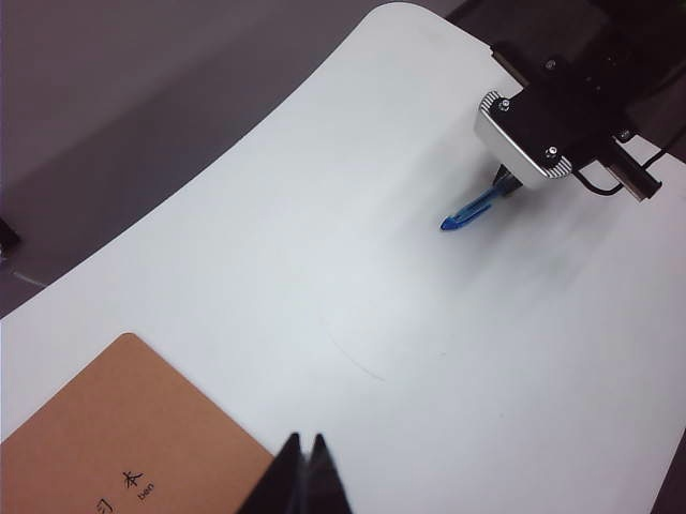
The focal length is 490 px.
Calculate the distance from the notebook at column 118, row 439 to the pen at column 470, row 212. Report lengths in millimeters. A rough figure will do. -> 325 millimetres
Is the notebook at column 118, row 439 farther from the camera than the pen at column 470, row 212? Reply YES or NO. -> NO
Is pixel column 490, row 193 more than 1000 millimetres from where the picture was taken? Reply YES or NO. -> NO
